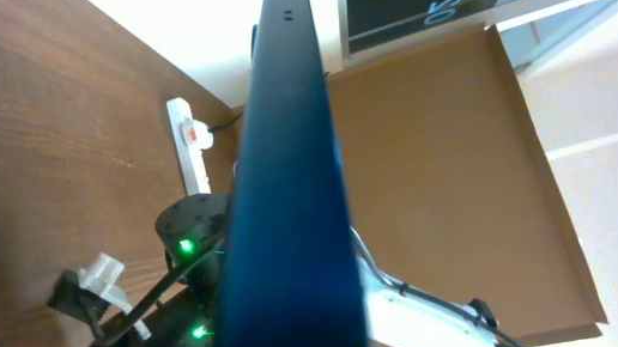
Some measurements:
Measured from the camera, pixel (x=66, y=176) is 40 cm away.
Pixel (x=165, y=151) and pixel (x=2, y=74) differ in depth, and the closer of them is pixel (x=2, y=74).
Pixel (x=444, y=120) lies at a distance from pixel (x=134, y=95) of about 83 cm.
